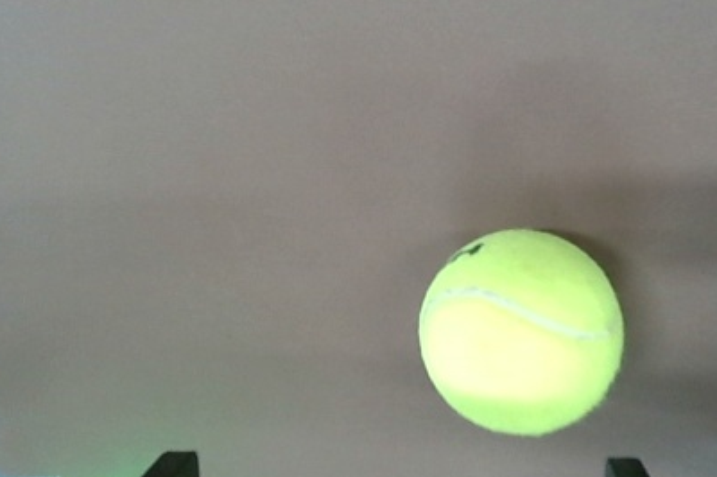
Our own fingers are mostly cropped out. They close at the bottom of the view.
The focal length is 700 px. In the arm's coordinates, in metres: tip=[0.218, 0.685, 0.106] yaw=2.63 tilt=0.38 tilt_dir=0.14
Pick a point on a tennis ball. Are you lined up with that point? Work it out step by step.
Tennis ball: at (520, 330)
Where the gripper would land: (452, 390)
Gap right in the picture: about 0.019 m
Gap up in the picture: about 0.022 m
Picture right, in the arm's axes = (cos(yaw), sin(yaw)) = (cos(2.63), sin(2.63)) = (-0.872, 0.490)
Picture up, in the arm's axes = (-sin(yaw), cos(yaw)) = (-0.490, -0.872)
Move = gap right * picture right + gap up * picture up = 0.019 * (-0.872, 0.490) + 0.022 * (-0.490, -0.872) = (-0.027, -0.010) m
New position = tip + move = (0.218, 0.685) + (-0.027, -0.010) = (0.191, 0.675) m
Length of the move = sqrt((-0.027)^2 + (-0.010)^2) = 0.029 m
Lined up (within 0.02 m)? 0.029 >= 0.02, so no
